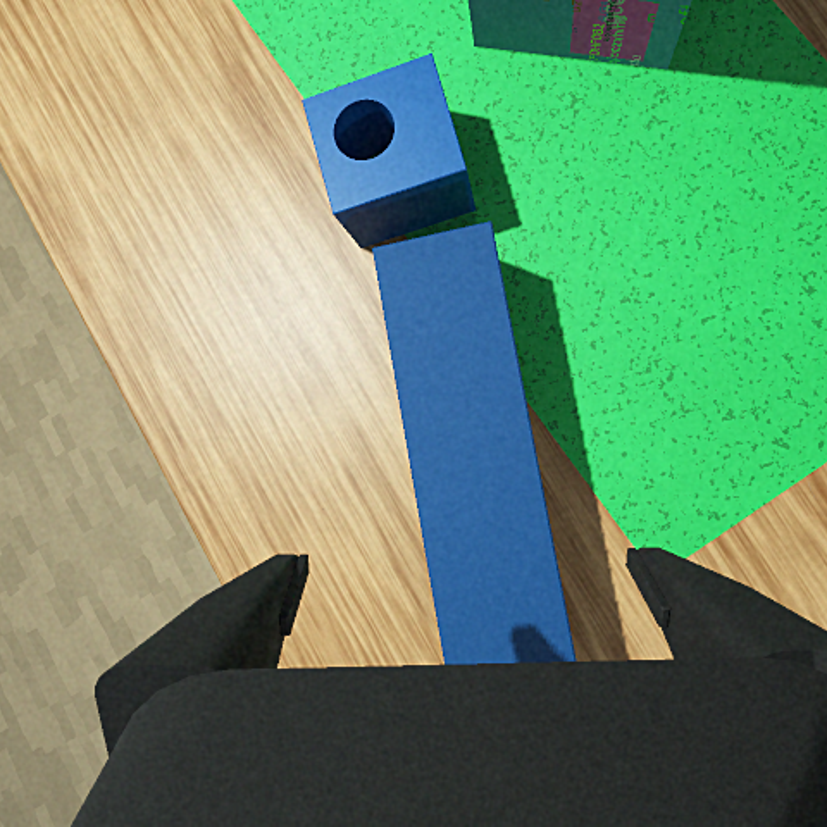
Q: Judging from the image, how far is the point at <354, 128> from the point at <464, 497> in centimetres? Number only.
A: 18
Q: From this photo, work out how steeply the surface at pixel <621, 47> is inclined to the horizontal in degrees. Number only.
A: 90
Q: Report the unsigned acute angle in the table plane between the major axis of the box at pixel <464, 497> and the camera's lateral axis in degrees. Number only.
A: 80
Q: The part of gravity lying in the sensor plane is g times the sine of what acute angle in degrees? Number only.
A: 11
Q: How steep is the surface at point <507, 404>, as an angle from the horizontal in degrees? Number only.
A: 0
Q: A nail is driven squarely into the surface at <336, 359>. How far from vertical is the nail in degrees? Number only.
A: 0
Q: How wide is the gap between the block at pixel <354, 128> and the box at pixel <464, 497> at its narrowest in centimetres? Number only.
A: 2
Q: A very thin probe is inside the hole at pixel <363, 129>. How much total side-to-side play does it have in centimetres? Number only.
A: 3
